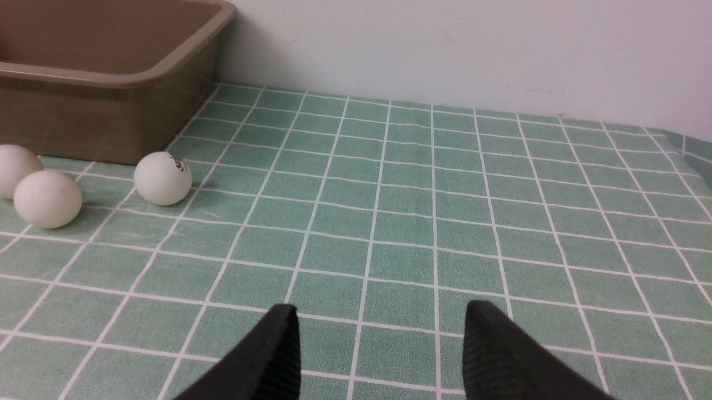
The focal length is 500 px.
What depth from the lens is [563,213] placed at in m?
0.43

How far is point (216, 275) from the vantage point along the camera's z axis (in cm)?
33.5

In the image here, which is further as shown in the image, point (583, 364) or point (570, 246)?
point (570, 246)

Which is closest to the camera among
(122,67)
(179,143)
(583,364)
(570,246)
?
(583,364)

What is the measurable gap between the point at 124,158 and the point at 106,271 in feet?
0.41

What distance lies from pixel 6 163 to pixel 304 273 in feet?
0.74

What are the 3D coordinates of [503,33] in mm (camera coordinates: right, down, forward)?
(144, -186, 536)

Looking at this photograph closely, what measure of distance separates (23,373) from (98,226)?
0.12m

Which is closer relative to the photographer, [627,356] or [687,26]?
[627,356]

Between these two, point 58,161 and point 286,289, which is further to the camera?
point 58,161

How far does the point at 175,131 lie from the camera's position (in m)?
0.47

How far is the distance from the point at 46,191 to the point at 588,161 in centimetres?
47.1

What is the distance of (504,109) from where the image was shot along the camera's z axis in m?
0.59

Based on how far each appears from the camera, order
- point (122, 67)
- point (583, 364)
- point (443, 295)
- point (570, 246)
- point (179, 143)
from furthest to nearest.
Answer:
point (122, 67) → point (179, 143) → point (570, 246) → point (443, 295) → point (583, 364)

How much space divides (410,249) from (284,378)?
0.916ft

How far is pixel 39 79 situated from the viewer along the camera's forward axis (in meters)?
0.35

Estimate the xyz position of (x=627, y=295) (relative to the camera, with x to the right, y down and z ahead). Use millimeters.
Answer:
(182, 61, 355)

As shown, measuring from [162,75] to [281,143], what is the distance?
0.14 m

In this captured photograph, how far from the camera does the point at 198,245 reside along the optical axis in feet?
1.17

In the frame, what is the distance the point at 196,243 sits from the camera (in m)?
0.36

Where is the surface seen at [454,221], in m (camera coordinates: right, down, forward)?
(0.071, 0.010, 0.407)

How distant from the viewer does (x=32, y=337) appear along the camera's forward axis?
28.2 centimetres

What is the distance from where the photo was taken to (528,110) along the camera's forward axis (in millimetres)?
587
